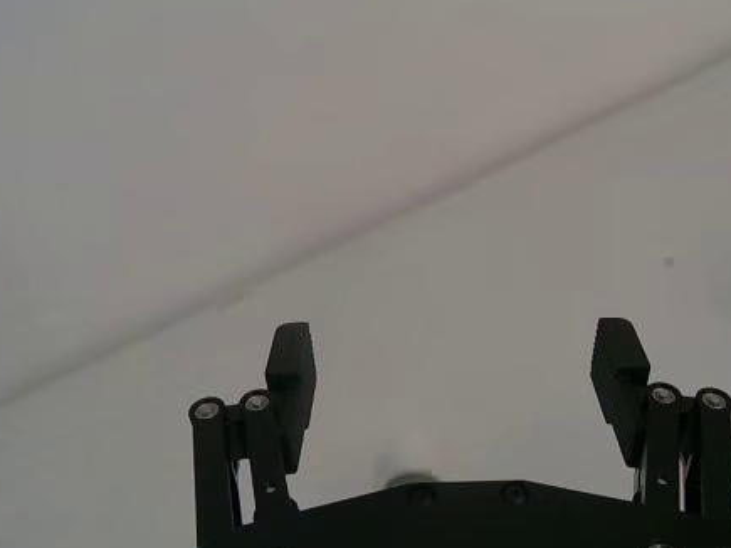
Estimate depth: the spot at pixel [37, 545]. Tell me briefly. Roughly 11.4 inches from the viewpoint.
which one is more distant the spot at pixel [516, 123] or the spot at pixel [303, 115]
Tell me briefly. It's the spot at pixel [516, 123].
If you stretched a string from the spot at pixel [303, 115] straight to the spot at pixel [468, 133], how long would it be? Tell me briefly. Around 5.3 inches, point to point.
